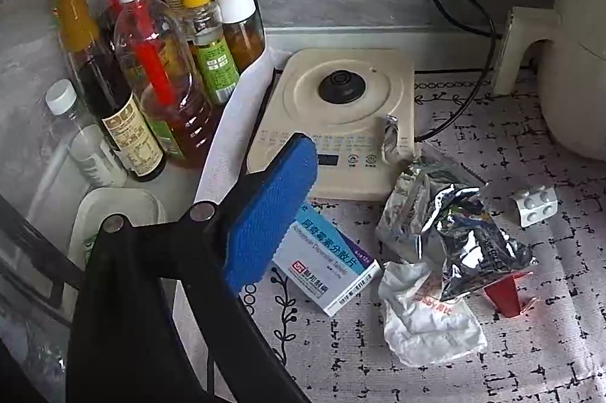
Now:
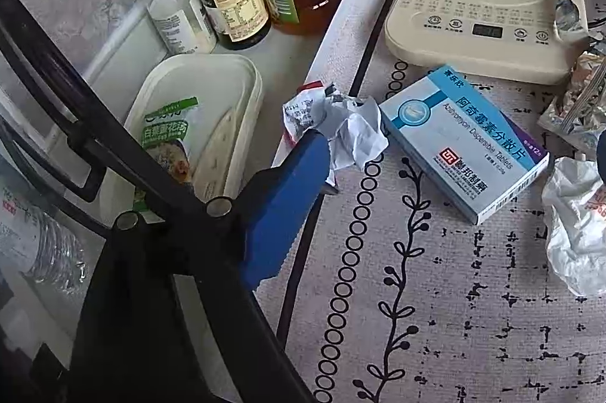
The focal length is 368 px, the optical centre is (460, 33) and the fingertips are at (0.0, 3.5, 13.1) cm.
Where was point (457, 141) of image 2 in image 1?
[304, 255]
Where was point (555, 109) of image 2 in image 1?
[386, 221]
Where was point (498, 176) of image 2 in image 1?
[336, 280]
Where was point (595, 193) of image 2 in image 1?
[421, 287]
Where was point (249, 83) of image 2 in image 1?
[155, 212]
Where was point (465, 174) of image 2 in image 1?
[311, 280]
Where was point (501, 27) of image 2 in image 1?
[337, 155]
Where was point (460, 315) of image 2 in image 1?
[329, 382]
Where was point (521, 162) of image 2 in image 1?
[353, 268]
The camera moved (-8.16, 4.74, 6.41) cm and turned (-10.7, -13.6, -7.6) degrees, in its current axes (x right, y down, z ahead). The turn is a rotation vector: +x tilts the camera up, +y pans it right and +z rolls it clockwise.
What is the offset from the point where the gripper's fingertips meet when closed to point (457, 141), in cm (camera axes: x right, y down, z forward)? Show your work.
Match in image 1: (304, 255)
Lens distortion: too large to triangulate
Depth ~ 22.9 cm
Right of the camera ~ -0.2 cm
Down from the camera ~ 7.0 cm
From the fingertips = (right, down, depth) - fingertips = (-0.2, 7.0, 22.9) - (0.0, 3.5, 13.1) = (-0.2, 3.5, 9.8) cm
Would closing now pinch that exact spot? no
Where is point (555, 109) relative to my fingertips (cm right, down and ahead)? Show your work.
Match in image 1: (386, 221)
Lens distortion: too large to triangulate
Depth ~ 26.4 cm
Right of the camera ~ 7.1 cm
Down from the camera ~ 5.7 cm
From the fingertips = (right, down, depth) - fingertips = (7.1, 5.7, 26.4) - (0.0, 3.5, 13.1) = (7.1, 2.2, 13.3) cm
Would closing now pinch that exact spot? no
